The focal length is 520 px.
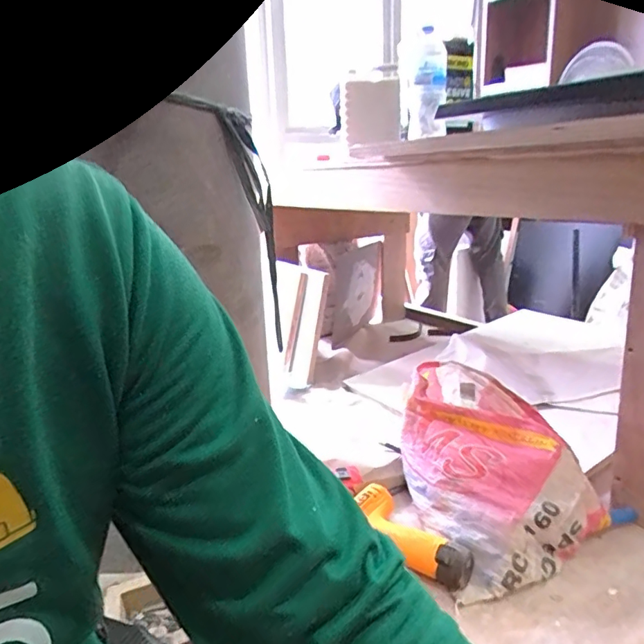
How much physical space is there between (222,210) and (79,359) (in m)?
0.46

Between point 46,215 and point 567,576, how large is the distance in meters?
0.75

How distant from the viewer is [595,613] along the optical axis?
2.099 feet

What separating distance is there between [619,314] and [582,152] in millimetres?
1751

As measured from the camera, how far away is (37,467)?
23.2 cm

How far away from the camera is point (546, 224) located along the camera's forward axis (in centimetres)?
266.2

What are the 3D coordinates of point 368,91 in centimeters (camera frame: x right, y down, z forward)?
(11.3, -55.8, 126.7)

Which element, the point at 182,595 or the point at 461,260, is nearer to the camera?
the point at 182,595

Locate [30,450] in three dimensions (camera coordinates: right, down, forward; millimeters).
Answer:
(-128, 56, 228)

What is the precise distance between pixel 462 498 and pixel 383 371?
0.66m

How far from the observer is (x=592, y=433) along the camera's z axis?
3.298ft

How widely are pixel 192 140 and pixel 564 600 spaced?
72.9 cm

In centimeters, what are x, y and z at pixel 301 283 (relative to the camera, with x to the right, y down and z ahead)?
(-5.3, -10.0, 136.2)

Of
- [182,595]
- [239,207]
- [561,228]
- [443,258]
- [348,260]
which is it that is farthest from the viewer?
[561,228]

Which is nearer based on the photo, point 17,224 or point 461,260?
point 17,224

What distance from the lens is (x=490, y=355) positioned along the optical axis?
1.27 meters

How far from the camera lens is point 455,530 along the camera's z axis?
2.316ft

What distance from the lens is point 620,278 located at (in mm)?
2199

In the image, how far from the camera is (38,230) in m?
0.23

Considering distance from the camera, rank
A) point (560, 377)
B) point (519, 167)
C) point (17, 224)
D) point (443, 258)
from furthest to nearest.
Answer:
point (443, 258), point (560, 377), point (519, 167), point (17, 224)

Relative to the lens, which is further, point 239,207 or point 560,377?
point 560,377

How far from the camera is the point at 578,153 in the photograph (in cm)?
74.4

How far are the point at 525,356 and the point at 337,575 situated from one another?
1.12 m
